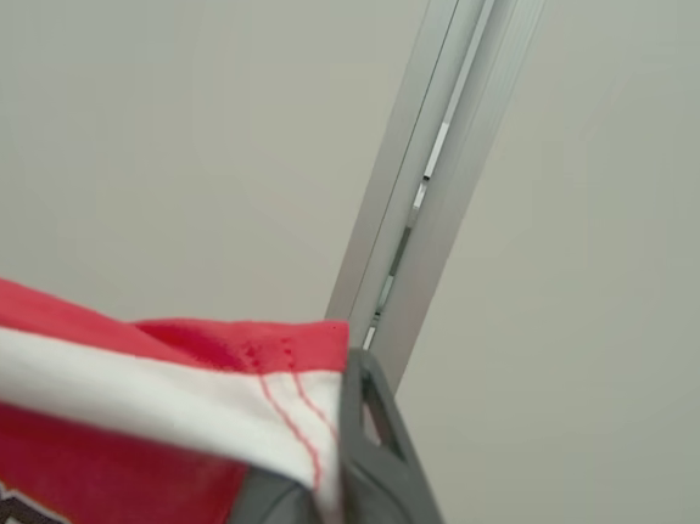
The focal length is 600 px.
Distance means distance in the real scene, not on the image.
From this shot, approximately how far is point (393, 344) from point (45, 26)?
396 millimetres

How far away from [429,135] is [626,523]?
32.9 cm

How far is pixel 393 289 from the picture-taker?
1.571ft

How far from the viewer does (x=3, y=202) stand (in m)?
0.534

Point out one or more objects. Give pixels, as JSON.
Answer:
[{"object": "aluminium rail", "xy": [464, 74]}]

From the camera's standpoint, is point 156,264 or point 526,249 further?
point 156,264

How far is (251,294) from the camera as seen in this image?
1.648ft

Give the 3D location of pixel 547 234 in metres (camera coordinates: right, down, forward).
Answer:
(0.146, -0.020, 0.455)

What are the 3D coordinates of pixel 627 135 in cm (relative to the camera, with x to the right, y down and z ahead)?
(19.6, -8.9, 44.0)

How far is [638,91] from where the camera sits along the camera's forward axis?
437 mm

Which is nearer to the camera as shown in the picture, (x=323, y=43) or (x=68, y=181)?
(x=323, y=43)

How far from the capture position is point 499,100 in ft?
1.473

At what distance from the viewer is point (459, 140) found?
0.454m

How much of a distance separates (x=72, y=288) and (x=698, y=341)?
0.509 m

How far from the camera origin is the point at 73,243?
1.752 feet

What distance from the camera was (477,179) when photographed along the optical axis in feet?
1.514

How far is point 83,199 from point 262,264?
175 mm
